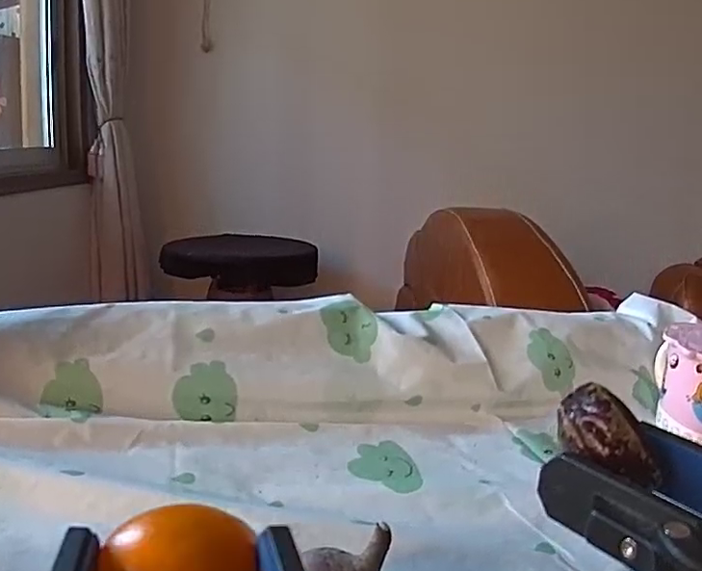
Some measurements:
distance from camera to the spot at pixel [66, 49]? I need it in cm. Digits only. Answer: 202.7
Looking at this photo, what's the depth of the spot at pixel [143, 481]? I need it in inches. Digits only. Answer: 11.5
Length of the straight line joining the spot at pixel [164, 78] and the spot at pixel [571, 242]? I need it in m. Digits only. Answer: 1.913
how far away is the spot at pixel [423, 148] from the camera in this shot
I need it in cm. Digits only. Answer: 247.7
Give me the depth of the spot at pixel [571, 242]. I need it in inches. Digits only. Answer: 99.8
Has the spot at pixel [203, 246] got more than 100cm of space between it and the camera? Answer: yep
